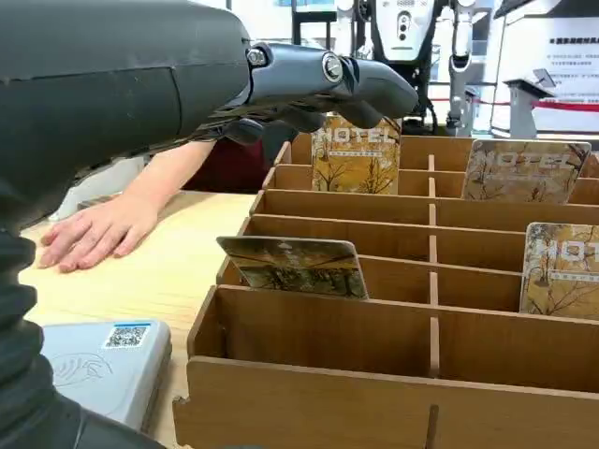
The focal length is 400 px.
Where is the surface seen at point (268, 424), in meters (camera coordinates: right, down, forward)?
(-0.013, 0.081, 0.161)

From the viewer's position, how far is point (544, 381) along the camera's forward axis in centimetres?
16.5

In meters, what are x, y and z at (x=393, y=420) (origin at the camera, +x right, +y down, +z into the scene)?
(0.035, 0.074, 0.148)

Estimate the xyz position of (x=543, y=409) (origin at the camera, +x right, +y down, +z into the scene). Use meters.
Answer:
(0.084, 0.064, 0.133)

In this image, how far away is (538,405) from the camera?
5.23 inches

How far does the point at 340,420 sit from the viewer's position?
154mm

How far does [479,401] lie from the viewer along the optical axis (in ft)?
0.453

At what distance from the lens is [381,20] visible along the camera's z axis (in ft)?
5.675

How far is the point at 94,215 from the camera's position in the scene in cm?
46.5

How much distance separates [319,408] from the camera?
0.154 meters

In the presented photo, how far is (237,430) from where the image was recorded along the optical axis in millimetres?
165

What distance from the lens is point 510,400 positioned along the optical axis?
0.135 m
